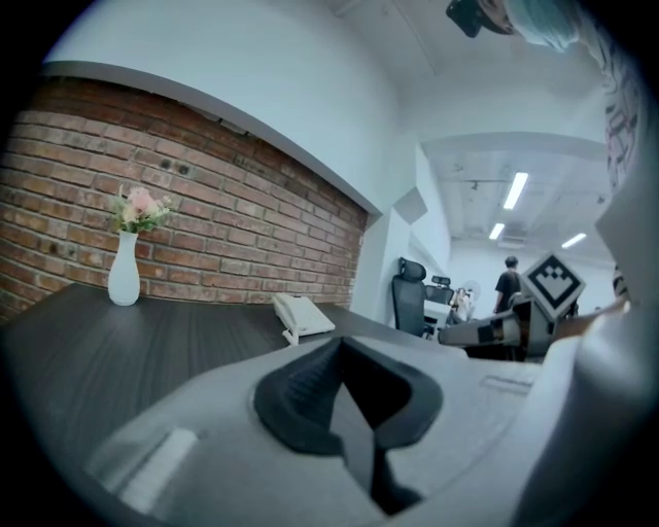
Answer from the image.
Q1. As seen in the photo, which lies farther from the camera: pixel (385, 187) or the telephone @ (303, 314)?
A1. pixel (385, 187)

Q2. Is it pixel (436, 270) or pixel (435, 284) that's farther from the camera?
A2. pixel (436, 270)

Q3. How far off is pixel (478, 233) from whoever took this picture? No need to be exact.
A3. approximately 3.9m

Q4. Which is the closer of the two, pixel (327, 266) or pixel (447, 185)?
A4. pixel (327, 266)

